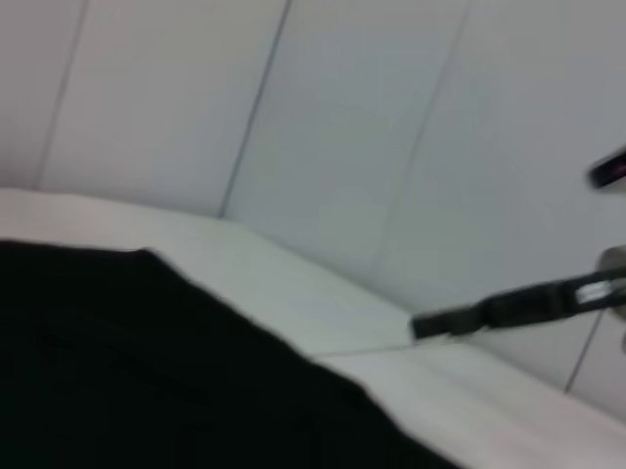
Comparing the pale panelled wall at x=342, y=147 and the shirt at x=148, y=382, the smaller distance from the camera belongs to the shirt.
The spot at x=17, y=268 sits 575 mm from the camera.
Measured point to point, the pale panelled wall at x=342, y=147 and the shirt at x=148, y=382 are 746 mm apart.
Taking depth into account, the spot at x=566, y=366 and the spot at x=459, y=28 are 564 mm apart.
